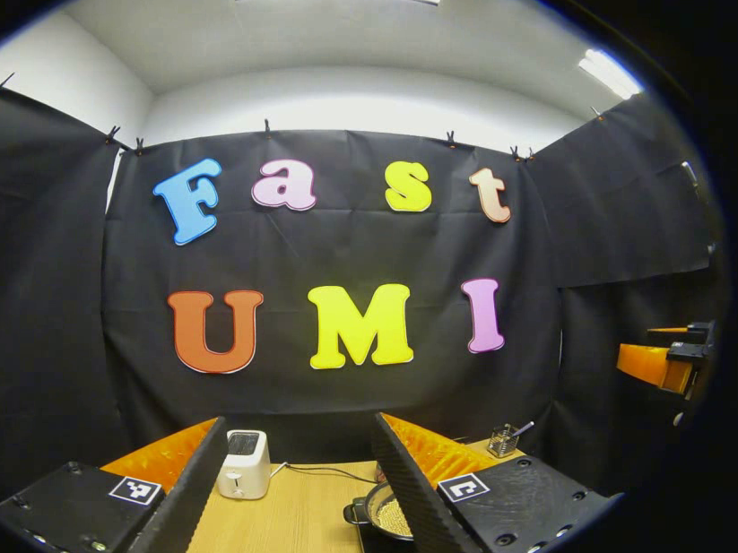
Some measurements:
Prompt: What's the distance between pixel (358, 197) and the white toaster @ (244, 463)? Tell me briefly.
Response: About 95.2 cm.

Prompt: Depth-wise, which is further back, pixel (247, 313) or pixel (325, 183)? Tell me briefly.
Response: That's pixel (325, 183).

Prompt: What depth does the camera see pixel (363, 286) at? Tell me briefly.
Response: Its depth is about 90.7 cm.

Prompt: Between pixel (281, 198) and pixel (233, 482), which is further from where the shot was taken? Tell me briefly.
Response: It would be pixel (281, 198).

Prompt: Does the gap between the lens and the white toaster @ (244, 463) exceed 26 cm?
Response: Yes.

Prompt: distance from camera to pixel (179, 126)? Tell me briefly.
Response: Around 94.5 cm.

Prompt: What is the direct line distance between pixel (281, 198) and pixel (363, 286)? Tell me briefly.
Response: About 42.4 cm, straight-line.

Prompt: How far is pixel (247, 313) from pixel (325, 183)? Tell me briefly.
Response: I'd say 55.7 cm.

